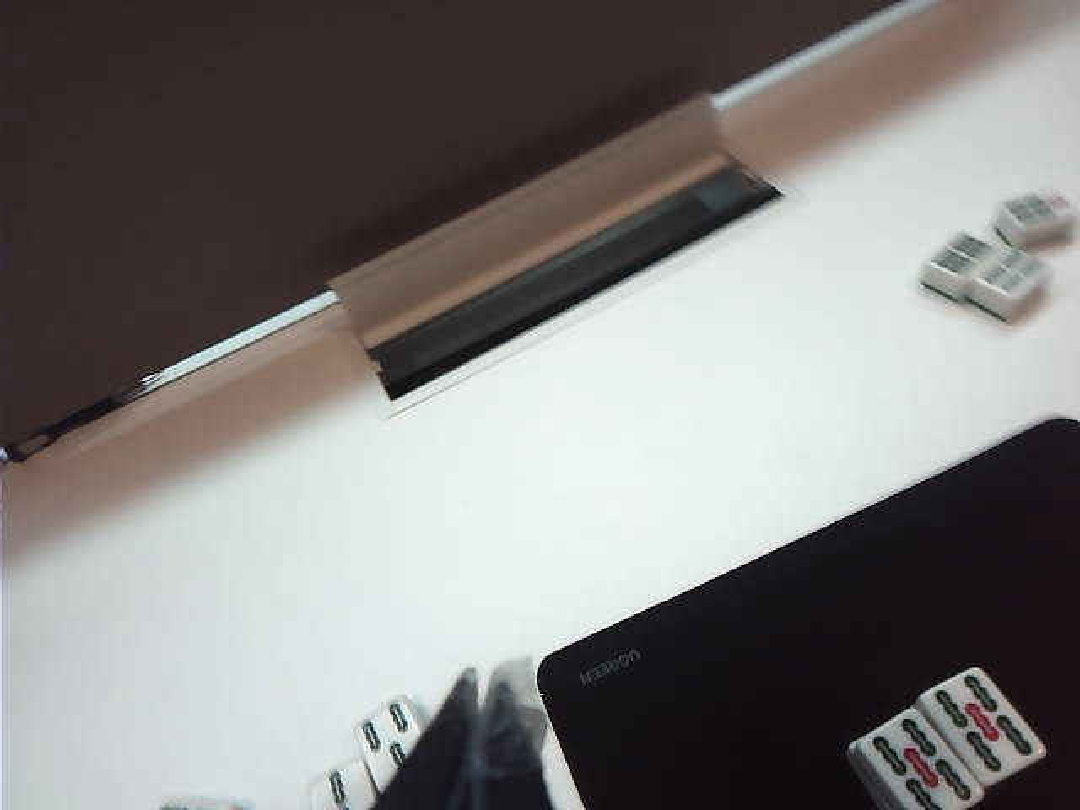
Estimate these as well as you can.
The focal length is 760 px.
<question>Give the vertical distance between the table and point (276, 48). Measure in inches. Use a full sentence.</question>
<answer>Measured up from the table, point (276, 48) is at 8.9 in.</answer>
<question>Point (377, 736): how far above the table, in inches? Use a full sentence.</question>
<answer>Point (377, 736) is 0.9 in above the table.</answer>
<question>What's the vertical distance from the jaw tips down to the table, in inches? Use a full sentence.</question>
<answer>The fingertips are 13.1 in off the table.</answer>
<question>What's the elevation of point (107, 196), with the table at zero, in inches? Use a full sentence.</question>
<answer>Measured up from the table, point (107, 196) is at 7.1 in.</answer>
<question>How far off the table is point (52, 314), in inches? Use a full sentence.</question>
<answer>Relative to the table, the height of point (52, 314) is 4.5 in.</answer>
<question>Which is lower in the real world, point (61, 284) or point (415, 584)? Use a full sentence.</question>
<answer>The one that's lower is point (415, 584).</answer>
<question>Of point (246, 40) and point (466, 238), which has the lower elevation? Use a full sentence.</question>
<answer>The one that's lower is point (466, 238).</answer>
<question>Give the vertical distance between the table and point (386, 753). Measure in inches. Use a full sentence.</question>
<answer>Point (386, 753) is 0.9 in above the table.</answer>
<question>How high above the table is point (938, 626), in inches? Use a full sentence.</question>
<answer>Relative to the table, the height of point (938, 626) is 0.0 in.</answer>
